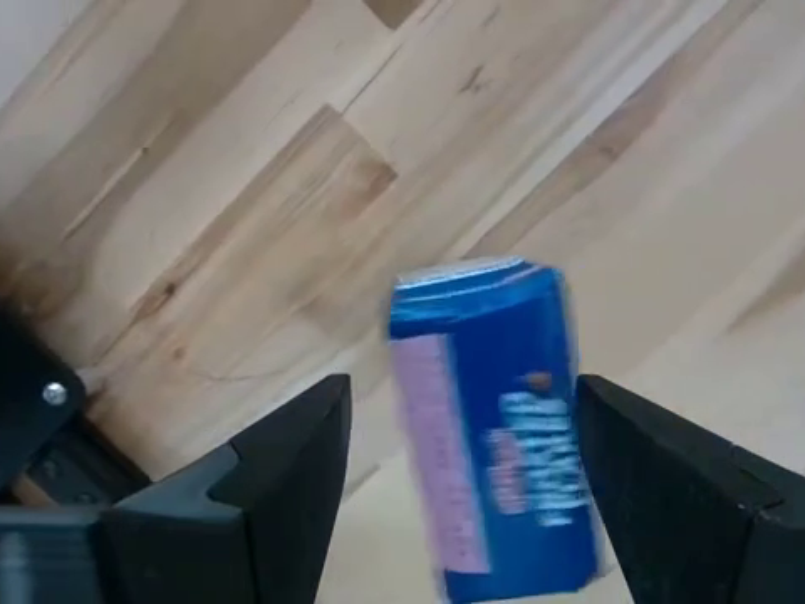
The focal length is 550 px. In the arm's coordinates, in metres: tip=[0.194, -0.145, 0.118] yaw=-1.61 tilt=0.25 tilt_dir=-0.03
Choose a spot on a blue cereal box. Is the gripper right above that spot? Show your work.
Blue cereal box: pixel (500, 426)
Where the gripper would land: (469, 393)
Gap right in the image ≈ 0.007 m
Gap up in the image ≈ -0.007 m
Image right, in the arm's axes = (cos(yaw), sin(yaw)) = (cos(-1.61), sin(-1.61)) = (-0.039, -0.999)
Image up, in the arm's axes = (-sin(yaw), cos(yaw)) = (0.999, -0.039)
Move = gap right × image right + gap up × image up = 0.007 × (-0.039, -0.999) + (-0.007) × (0.999, -0.039) = (-0.007, -0.007) m
Goal = tip + move = (0.194, -0.145) + (-0.007, -0.007) = (0.187, -0.152) m
Distance to move = √((-0.007)² + (-0.007)²) = 0.010 m
Lined up (within 0.02 m)? 0.010 < 0.02, so yes
